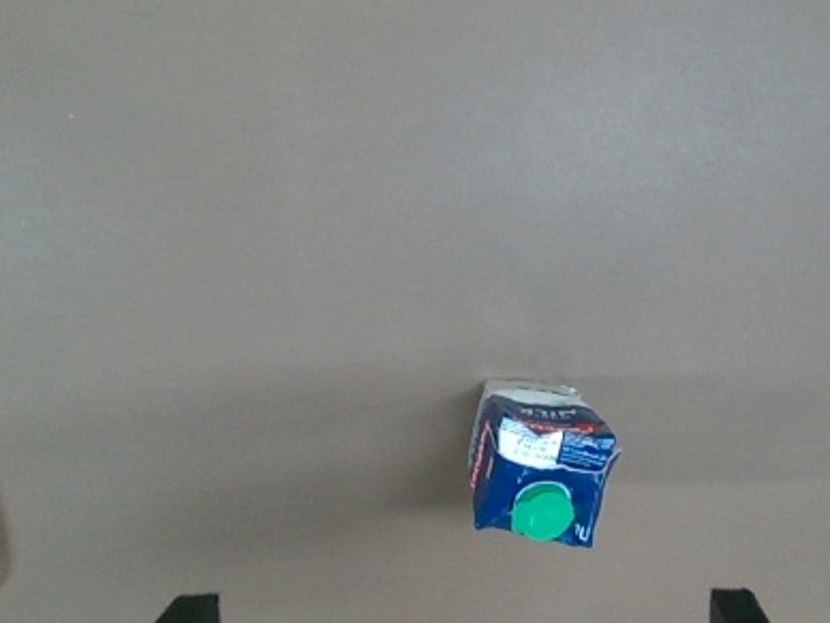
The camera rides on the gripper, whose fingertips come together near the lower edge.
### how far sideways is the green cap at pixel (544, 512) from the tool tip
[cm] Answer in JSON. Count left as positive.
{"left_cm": -2.6}

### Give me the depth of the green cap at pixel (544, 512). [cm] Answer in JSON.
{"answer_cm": 44.9}

